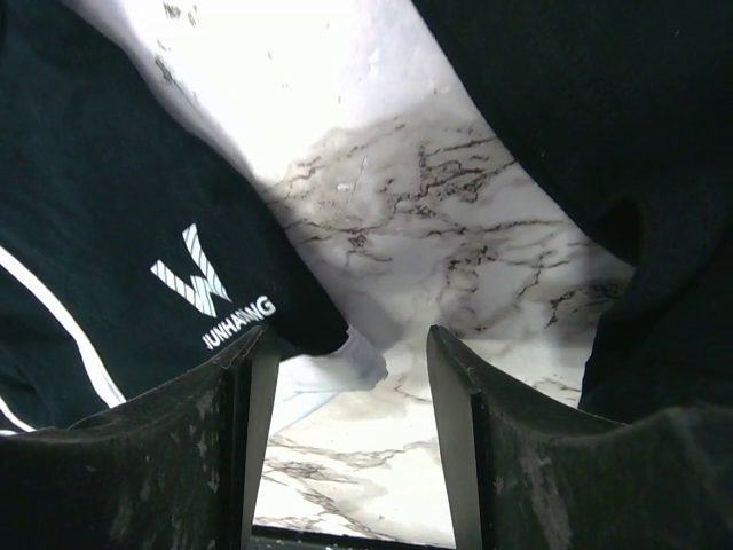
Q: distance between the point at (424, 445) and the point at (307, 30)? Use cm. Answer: 16.0 centimetres
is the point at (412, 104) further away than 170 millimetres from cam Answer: no
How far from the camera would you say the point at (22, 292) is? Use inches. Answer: 7.5 inches
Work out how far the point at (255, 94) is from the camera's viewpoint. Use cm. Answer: 12.2 centimetres
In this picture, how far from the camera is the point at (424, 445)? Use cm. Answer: 19.1 centimetres
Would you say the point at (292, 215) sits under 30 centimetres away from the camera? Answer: yes
